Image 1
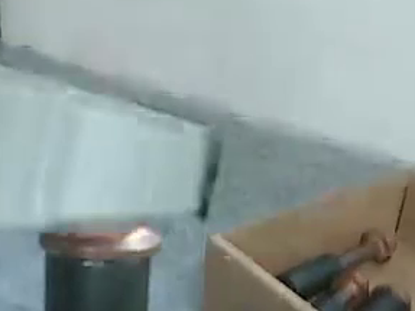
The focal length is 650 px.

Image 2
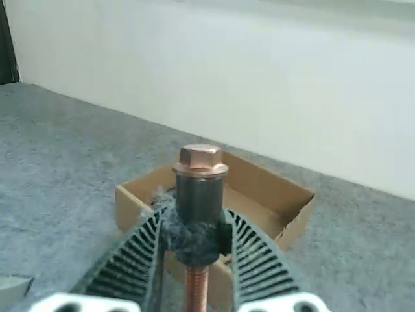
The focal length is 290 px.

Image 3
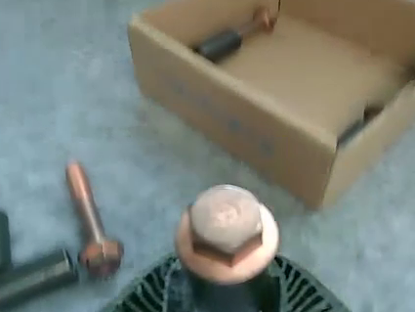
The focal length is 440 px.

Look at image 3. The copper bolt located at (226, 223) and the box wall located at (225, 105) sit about 0.147 metres from each other.
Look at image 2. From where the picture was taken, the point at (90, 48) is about 0.555 metres away.
